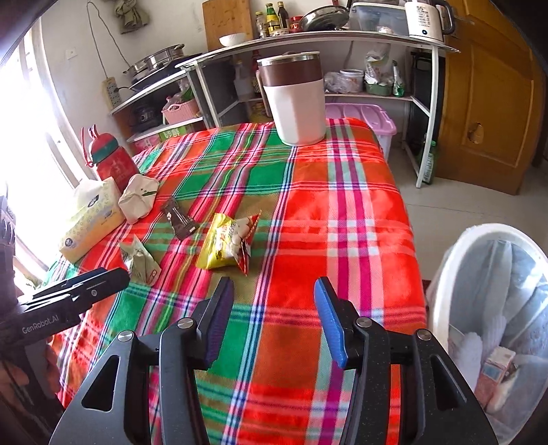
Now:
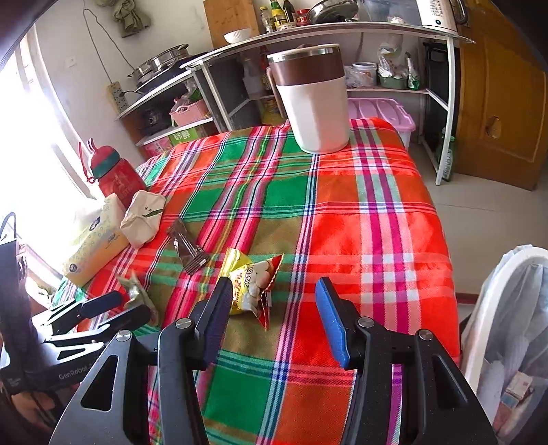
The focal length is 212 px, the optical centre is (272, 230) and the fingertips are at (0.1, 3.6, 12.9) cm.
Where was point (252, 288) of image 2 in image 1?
[235, 238]
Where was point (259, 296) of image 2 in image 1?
[240, 244]
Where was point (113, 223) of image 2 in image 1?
[111, 201]
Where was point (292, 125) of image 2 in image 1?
[275, 122]
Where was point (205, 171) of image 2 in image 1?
[196, 160]
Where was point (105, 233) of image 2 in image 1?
[102, 209]
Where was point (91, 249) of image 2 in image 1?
[88, 224]
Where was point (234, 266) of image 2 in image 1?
[220, 224]
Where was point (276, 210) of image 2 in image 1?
[257, 188]
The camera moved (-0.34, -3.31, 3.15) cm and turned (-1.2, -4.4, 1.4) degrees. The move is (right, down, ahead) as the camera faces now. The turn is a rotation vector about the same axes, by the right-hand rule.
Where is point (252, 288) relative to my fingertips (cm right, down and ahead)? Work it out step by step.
In image 1: (235, 238)
Lens distortion: small
Without the rotation = (235, 238) rotated by (1.2, 4.4, -1.4) degrees = (252, 234)
Parallax in y = 234 − 288 = -54 px
Pixels from centre = 234 − 230 = 4 px
Depth = (focal length × move down − pixels from centre × move ahead) ÷ parallax = (212 × (-3.31) − 4 × 3.15) ÷ (-54) = (-701.72 − 12.6) ÷ (-54) = -714.32 ÷ (-54) = 13.2 cm
Right of the camera = (x − centre x) × depth ÷ focal length = (252 − 272) × 13.2 ÷ 212 = -1.2 cm
Down from the camera = (y − centre y) × depth ÷ focal length = (288 − 230) × 13.2 ÷ 212 = 3.6 cm
From the fingertips = (right, down, depth) − fingertips = (-1.2, 3.6, 13.2) − (0.1, 3.6, 12.9) = (-1.3, 0.0, 0.3) cm
If I closed now, would that point be between the fingertips? yes
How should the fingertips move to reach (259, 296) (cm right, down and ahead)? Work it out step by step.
In image 1: (240, 244)
Lens distortion: small
Without the rotation = (240, 244) rotated by (1.2, 4.4, -1.4) degrees = (257, 240)
Parallax in y = 240 − 296 = -56 px
Pixels from centre = 240 − 230 = 10 px
Depth = (focal length × move down − pixels from centre × move ahead) ÷ parallax = (212 × (-3.31) − 10 × 3.15) ÷ (-56) = (-701.72 − 31.5) ÷ (-56) = -733.22 ÷ (-56) = 13.1 cm
Right of the camera ≈ -0.8 cm
Down from the camera ≈ 4.3 cm
From the fingertips = (right, down, depth) − fingertips = (-0.8, 4.3, 13.1) − (0.1, 3.6, 12.9) = (-0.9, 0.7, 0.2) cm
If I closed now, would that point be between the fingertips? yes
